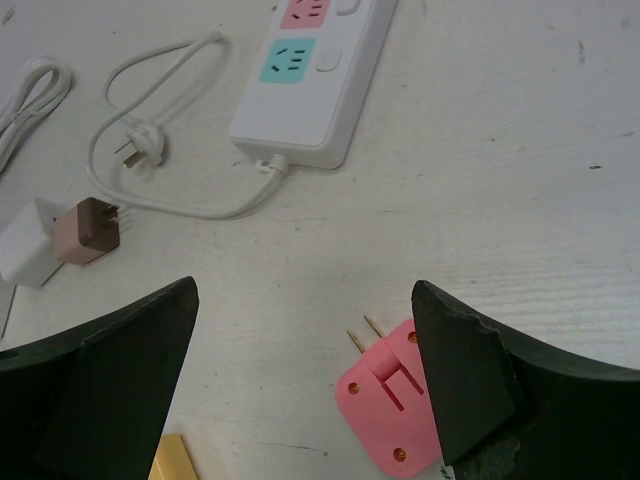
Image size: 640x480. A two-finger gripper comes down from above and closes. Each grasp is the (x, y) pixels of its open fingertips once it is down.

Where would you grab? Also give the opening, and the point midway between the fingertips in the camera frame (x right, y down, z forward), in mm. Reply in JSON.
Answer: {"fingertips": [[130, 183], [170, 120]], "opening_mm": 63, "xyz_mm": [-142, -79, 326]}

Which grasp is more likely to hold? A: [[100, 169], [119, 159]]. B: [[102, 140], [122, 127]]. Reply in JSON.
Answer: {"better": "A", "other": "finger_hits_object"}

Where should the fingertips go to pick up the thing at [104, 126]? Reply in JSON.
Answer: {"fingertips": [[100, 174], [121, 164]]}

